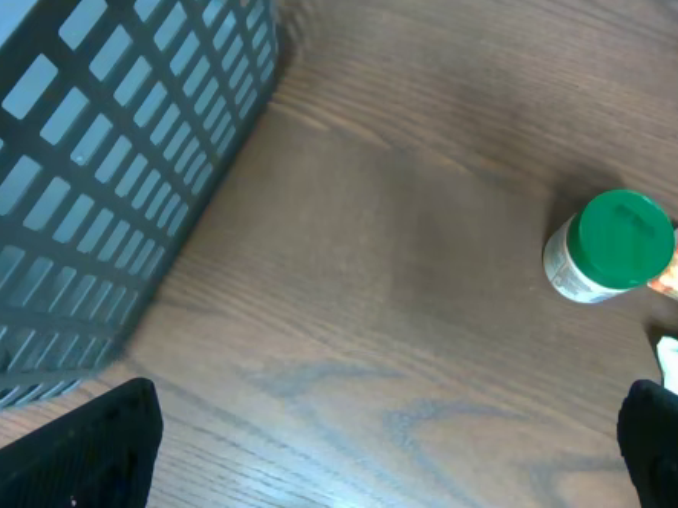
I need the approach-axis distance from the fingertips to the jar near (608, 250). [centimeters] Digits only.
22.2
Horizontally speaking, is the jar near (608, 250) right of the tool tip?
Yep
